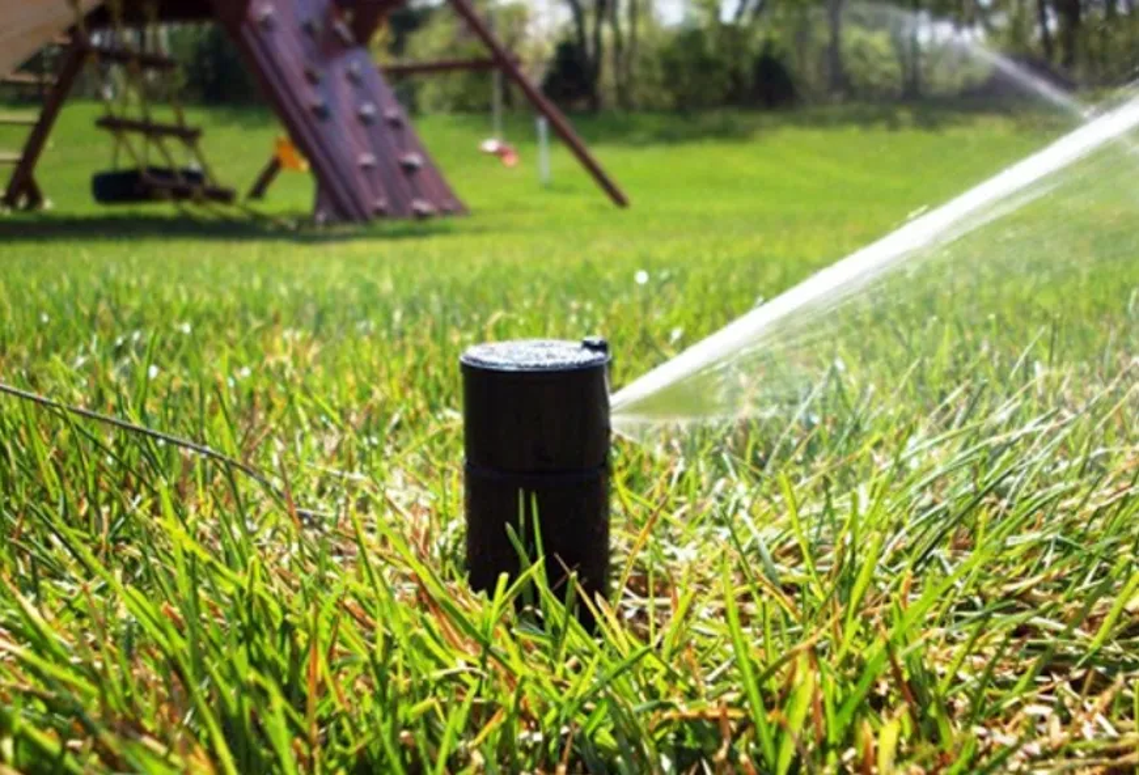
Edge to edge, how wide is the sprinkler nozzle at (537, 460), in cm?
4 centimeters
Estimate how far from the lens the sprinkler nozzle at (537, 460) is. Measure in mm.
556 millimeters
